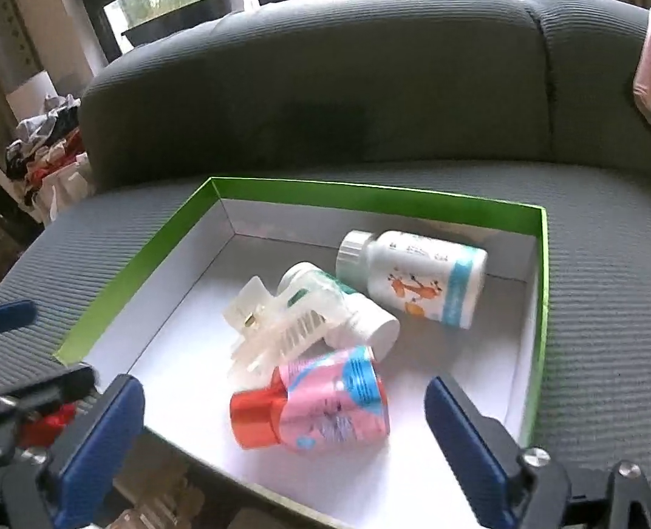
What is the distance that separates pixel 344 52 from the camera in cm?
41.4

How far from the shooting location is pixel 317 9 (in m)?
0.420

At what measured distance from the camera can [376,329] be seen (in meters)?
0.210

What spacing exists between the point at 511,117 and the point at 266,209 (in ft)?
1.054

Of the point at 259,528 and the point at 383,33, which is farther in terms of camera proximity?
the point at 383,33

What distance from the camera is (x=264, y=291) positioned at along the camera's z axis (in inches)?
8.27

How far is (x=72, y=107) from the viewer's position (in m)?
0.635

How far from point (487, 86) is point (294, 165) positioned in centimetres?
27.4

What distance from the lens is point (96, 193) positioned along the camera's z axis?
0.533m

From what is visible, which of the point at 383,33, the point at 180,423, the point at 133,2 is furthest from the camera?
the point at 133,2

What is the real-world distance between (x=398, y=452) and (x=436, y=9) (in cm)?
47.2

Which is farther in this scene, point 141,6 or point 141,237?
point 141,6

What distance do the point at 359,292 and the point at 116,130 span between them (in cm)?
53.5

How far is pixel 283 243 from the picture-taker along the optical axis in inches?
13.26

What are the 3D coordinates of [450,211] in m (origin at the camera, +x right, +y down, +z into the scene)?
(0.085, -0.036, 0.242)

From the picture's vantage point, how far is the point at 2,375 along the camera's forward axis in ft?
0.901

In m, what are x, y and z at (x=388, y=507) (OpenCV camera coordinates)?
(0.036, 0.127, 0.165)

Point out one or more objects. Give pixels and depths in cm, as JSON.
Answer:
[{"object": "red-capped pink bottle", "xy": [318, 403], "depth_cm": 16.6}, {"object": "green-rimmed white box", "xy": [540, 306], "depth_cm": 17.0}]
